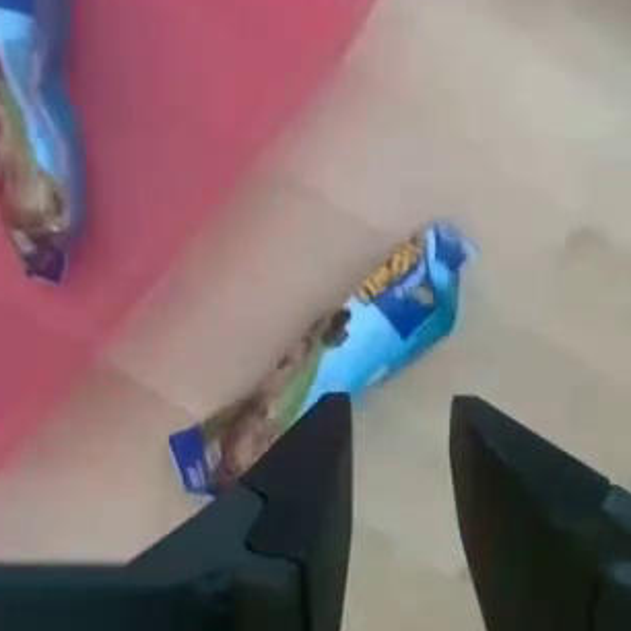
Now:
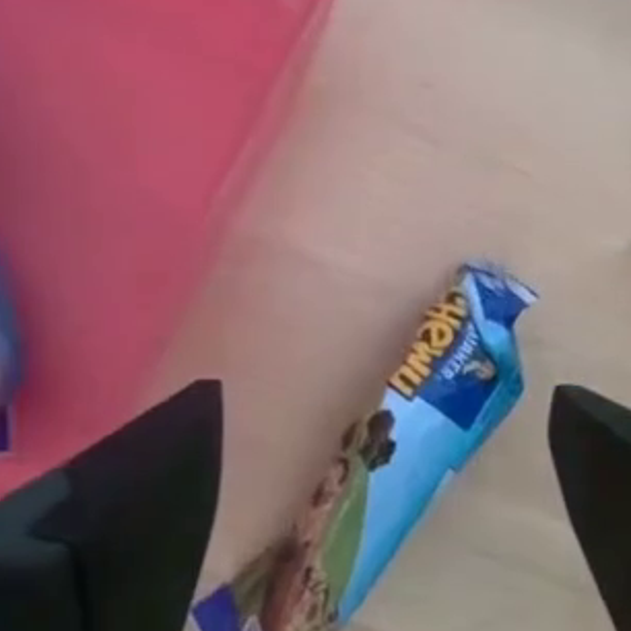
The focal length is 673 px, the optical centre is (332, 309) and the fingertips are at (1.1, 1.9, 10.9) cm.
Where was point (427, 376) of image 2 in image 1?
[383, 291]
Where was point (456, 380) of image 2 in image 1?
[404, 300]
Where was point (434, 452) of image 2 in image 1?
[375, 349]
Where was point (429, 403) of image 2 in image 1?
[380, 310]
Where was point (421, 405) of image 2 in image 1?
[374, 311]
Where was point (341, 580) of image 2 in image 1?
[287, 419]
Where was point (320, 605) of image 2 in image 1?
[268, 435]
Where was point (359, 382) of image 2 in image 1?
[334, 292]
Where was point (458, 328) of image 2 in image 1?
[414, 263]
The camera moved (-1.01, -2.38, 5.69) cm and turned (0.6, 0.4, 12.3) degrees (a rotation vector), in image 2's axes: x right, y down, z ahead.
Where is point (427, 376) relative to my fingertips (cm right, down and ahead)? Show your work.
In image 1: (383, 291)
Lens distortion: small
Corrected for the turn = (383, 291) rotated by (-0.6, -0.4, -12.3) degrees = (374, 288)
Parallax in y = 288 − 376 = -88 px
Pixels from centre = 288 − 309 = -21 px
Depth = (focal length × move down − pixels from centre × move ahead) / parallax = (673 × (-2.38) − (-21) × 5.69) / (-88) = (-1601.74 − (-119.49)) / (-88) = -1482.25 / (-88) = 16.8 cm
Right of the camera = (x − centre x) × depth / focal length = (427 − 332) × 16.8 / 673 = 2.4 cm
Down from the camera = (y − centre y) × depth / focal length = (376 − 309) × 16.8 / 673 = 1.7 cm
Offset = (right, down, depth) − fingertips = (2.4, 1.7, 16.8) − (1.1, 1.9, 10.9) = (1.3, -0.2, 5.9) cm
Is that point where the fingertips would close? no
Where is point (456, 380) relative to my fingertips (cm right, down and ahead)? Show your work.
In image 1: (404, 300)
Lens distortion: small
Corrected for the turn = (404, 300) rotated by (-0.6, -0.4, -12.3) degrees = (396, 292)
Parallax in y = 292 − 380 = -88 px
Pixels from centre = 292 − 309 = -17 px
Depth = (focal length × move down − pixels from centre × move ahead) / parallax = (673 × (-2.38) − (-17) × 5.69) / (-88) = (-1601.74 − (-96.73)) / (-88) = -1505.01 / (-88) = 17.1 cm
Right of the camera = (x − centre x) × depth / focal length = (456 − 332) × 17.1 / 673 = 3.2 cm
Down from the camera = (y − centre y) × depth / focal length = (380 − 309) × 17.1 / 673 = 1.8 cm
Offset = (right, down, depth) − fingertips = (3.2, 1.8, 17.1) − (1.1, 1.9, 10.9) = (2.1, -0.1, 6.2) cm
Is that point where the fingertips would close? no
